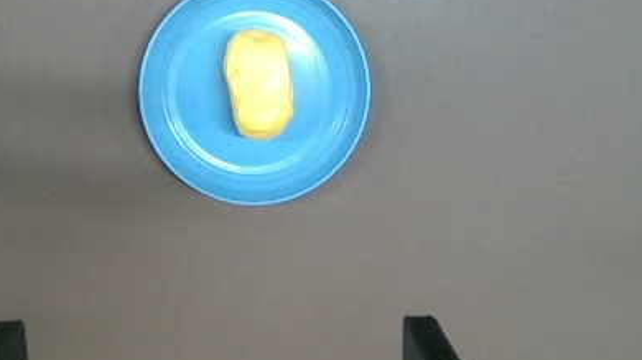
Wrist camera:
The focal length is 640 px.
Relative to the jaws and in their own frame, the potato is 2 centimeters to the right, 3 centimeters up and 36 centimeters forward.
